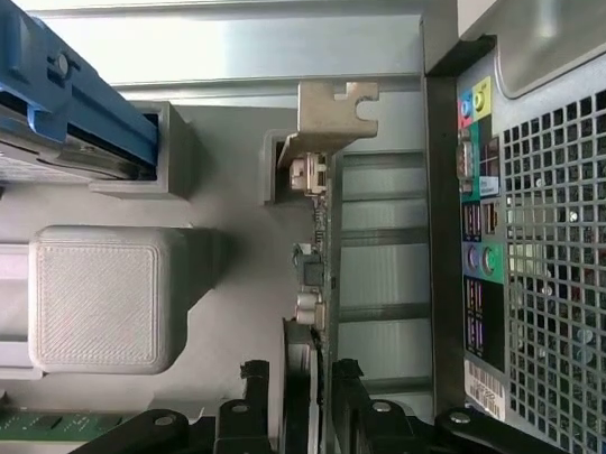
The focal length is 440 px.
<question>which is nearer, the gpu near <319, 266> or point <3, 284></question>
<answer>The gpu near <319, 266>, I think.</answer>
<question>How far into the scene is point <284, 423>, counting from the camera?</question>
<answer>Point <284, 423> sits about 149 millimetres away.</answer>
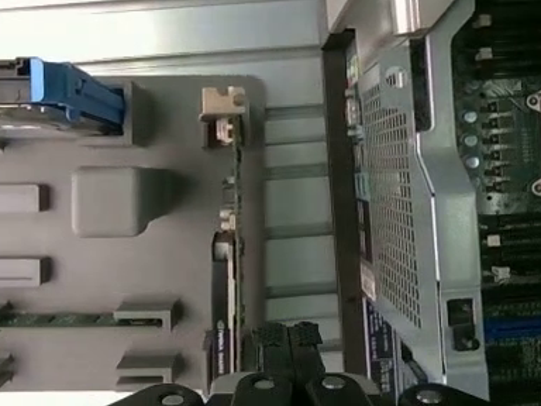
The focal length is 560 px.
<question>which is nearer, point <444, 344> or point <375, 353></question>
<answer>Point <444, 344>, I think.</answer>
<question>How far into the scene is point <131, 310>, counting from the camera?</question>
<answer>Point <131, 310> sits about 349 millimetres away.</answer>
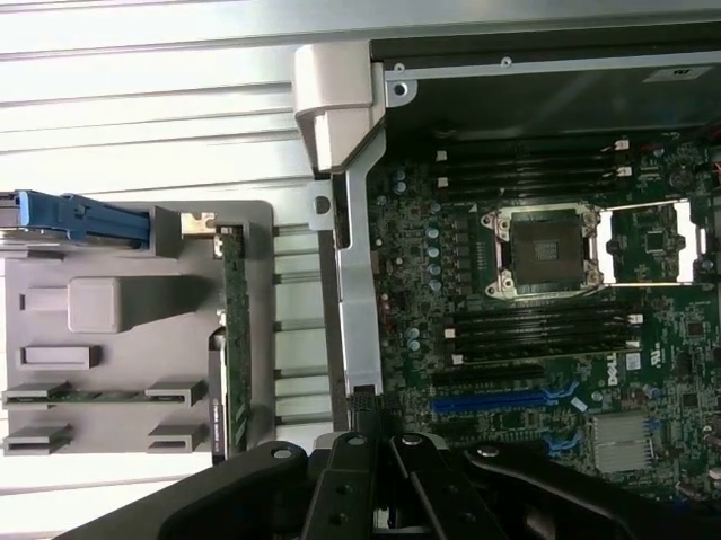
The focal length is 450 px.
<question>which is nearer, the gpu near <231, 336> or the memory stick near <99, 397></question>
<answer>The gpu, I think.</answer>
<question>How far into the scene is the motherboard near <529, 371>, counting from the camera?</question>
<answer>The motherboard near <529, 371> sits about 353 millimetres away.</answer>
